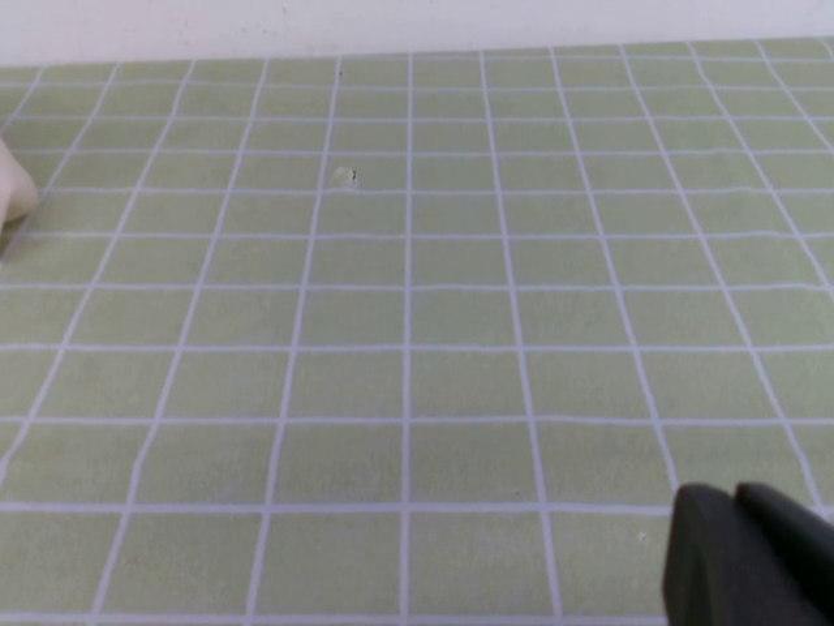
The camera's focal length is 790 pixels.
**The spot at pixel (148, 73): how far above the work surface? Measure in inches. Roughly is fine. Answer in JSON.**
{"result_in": 0}

